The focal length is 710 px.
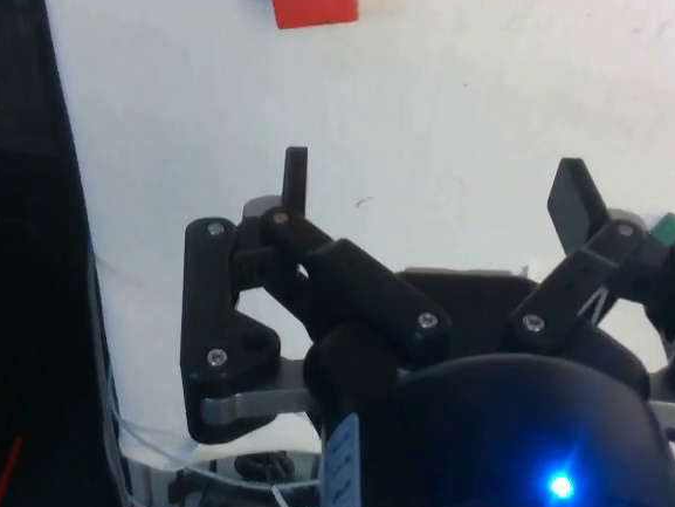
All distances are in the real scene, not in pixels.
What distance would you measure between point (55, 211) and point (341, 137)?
1171mm

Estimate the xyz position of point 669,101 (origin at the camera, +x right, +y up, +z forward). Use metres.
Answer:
(0.232, 0.106, 0.504)

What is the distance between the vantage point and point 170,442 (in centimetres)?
81.5

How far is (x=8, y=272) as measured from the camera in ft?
4.878

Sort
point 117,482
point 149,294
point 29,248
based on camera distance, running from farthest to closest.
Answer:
point 29,248, point 117,482, point 149,294

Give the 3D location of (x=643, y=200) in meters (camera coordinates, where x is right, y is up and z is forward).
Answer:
(0.239, 0.041, 0.561)

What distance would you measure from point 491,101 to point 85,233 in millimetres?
350

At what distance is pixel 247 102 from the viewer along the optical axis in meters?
0.515

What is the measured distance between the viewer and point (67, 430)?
110.2cm

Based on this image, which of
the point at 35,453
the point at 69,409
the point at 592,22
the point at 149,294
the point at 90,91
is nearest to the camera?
the point at 592,22

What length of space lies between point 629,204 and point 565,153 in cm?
7.5

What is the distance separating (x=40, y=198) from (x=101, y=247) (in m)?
1.013

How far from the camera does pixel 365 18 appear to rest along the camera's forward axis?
0.471 metres

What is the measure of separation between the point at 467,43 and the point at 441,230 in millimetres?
162

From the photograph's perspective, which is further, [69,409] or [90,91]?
[69,409]

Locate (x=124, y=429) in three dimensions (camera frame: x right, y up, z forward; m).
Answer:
(-0.237, -0.196, 0.792)

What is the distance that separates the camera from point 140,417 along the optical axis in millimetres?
785

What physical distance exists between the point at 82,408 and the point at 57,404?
0.038 m

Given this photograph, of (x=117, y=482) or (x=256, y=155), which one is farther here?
(x=117, y=482)

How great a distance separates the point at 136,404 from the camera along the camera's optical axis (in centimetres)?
76.9

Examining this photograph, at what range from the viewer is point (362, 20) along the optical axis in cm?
47.2

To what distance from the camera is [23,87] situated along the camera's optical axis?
1.394 m

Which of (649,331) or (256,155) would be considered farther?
(649,331)
